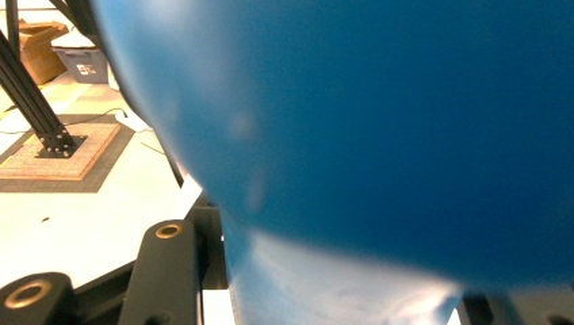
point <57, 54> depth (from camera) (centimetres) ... 210
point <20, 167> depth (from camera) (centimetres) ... 142
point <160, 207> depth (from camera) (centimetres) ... 125
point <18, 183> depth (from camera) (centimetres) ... 135
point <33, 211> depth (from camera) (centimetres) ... 123
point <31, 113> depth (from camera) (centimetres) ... 132
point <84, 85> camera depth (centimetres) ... 204
